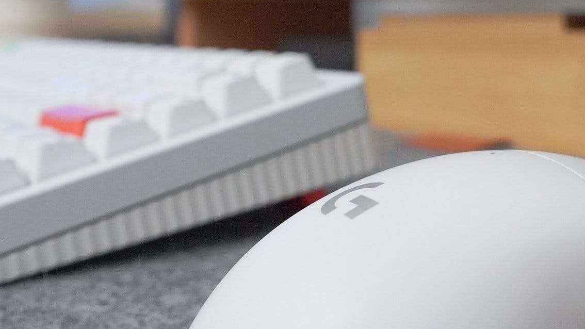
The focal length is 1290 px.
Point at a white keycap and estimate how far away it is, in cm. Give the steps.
Position in the image: (49, 154)
Endpoints: (13, 154), (92, 155)
Size in the image = √((92 − 13)² + (155 − 154)²) = 79 px
Actual size ≈ 2.0 cm
Depth = focal length × actual size ÷ size in the image = 1290 × 2.0 ÷ 79 = 32.7 cm
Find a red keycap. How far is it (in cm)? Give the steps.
Position in the image: (72, 118)
Endpoints: (39, 121), (118, 112)
Size in the image = √((118 − 39)² + (121 − 112)²) = 80 px
Actual size ≈ 2.2 cm
Depth = focal length × actual size ÷ size in the image = 1290 × 2.2 ÷ 80 = 35.5 cm
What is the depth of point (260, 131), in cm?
35.1
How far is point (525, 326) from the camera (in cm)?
26.3
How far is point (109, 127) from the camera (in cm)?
33.9
